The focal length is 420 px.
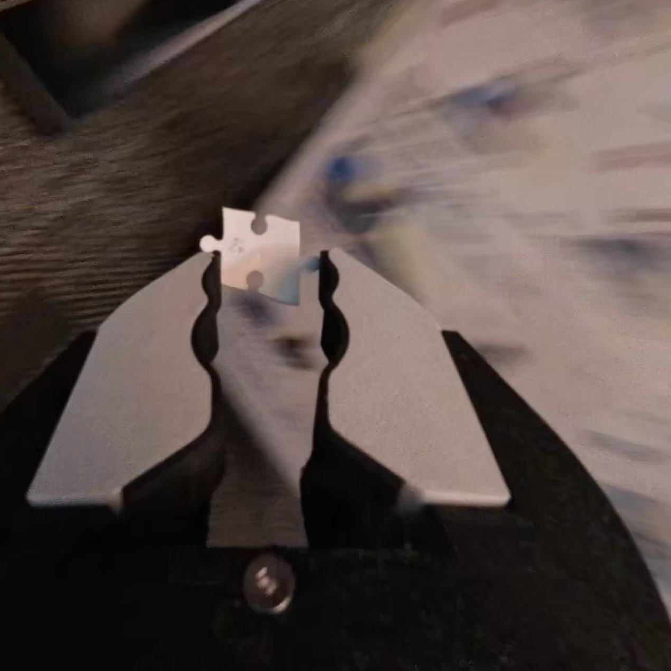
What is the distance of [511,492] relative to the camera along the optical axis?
0.230 feet

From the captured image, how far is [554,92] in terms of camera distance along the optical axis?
170mm

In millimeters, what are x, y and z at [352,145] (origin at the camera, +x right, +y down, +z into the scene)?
(7, -104, 220)

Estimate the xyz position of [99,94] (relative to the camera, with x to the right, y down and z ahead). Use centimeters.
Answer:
(-18.5, -18.9, 28.6)

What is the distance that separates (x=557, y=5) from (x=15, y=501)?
22.2 cm

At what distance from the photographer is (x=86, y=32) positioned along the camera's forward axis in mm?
276

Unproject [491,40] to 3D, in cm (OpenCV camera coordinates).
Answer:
(6.3, -12.4, 17.3)

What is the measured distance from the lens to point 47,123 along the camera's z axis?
25.6 cm

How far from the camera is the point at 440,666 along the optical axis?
49 mm

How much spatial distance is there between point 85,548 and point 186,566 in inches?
0.61

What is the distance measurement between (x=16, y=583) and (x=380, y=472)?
0.165 feet

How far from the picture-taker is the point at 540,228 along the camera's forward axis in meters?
0.182

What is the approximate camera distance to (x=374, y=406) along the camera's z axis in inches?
3.13

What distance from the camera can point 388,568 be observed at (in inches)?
2.17

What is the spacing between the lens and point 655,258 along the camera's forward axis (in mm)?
167
